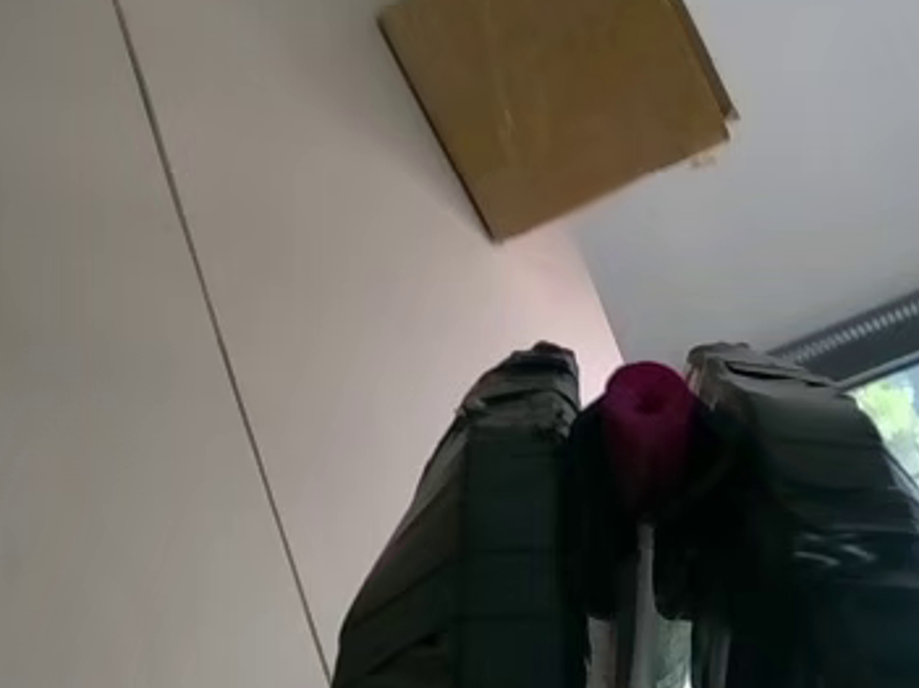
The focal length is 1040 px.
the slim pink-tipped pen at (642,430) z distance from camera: 8 cm.
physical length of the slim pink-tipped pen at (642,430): 1 cm.
